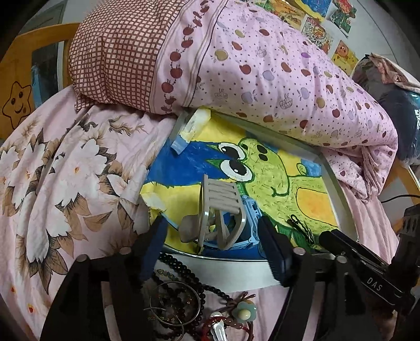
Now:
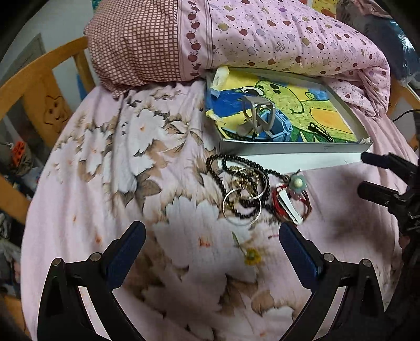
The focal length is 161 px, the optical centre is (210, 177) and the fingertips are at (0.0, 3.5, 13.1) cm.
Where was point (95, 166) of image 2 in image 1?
[20, 199]
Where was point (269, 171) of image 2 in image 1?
[210, 288]
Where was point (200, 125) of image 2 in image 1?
[136, 196]
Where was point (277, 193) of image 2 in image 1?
[211, 325]
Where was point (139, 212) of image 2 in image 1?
[42, 291]
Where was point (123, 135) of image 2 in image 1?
[51, 174]
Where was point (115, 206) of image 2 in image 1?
[24, 269]
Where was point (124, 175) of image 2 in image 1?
[34, 235]
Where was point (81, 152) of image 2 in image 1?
[14, 172]
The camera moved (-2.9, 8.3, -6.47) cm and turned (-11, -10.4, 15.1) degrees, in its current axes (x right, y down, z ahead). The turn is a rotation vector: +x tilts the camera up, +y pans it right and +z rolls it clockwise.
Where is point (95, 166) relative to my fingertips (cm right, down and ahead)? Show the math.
Same point in image 1: (20, 199)
Lens distortion: too large to triangulate
Depth by eye ≈ 19.5 cm
Right of the camera ≈ -17.2 cm
Down from the camera ≈ -1.6 cm
From the fingertips = (right, down, depth) - fingertips = (-17.2, -1.6, 19.5) - (0.0, 3.5, 13.1) = (-17.2, -5.1, 6.4) cm
Would closing now pinch that exact spot? no
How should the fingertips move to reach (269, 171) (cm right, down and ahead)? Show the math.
Same point in image 1: (210, 288)
Lens distortion: too large to triangulate
Depth by eye ≈ 20.4 cm
Right of the camera ≈ 7.8 cm
Down from the camera ≈ -0.7 cm
From the fingertips = (right, down, depth) - fingertips = (7.8, -0.7, 20.4) - (0.0, 3.5, 13.1) = (7.8, -4.2, 7.3) cm
Would closing now pinch that exact spot? no
